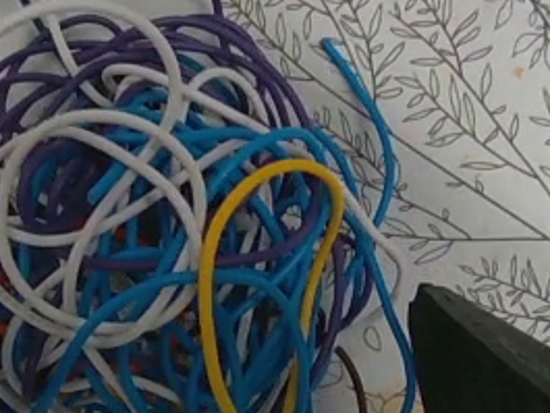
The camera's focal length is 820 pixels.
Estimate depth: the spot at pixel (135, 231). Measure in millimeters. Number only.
153
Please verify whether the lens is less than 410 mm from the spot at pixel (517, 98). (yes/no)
yes
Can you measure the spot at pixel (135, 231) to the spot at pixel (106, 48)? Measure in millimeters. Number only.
41
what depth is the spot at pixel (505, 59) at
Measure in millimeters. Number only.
180
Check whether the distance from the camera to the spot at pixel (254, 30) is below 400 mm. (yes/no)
yes
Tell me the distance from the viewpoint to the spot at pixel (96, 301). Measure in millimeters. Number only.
154
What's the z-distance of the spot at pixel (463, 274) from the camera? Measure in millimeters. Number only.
188
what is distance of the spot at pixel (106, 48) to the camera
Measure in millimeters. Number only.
168
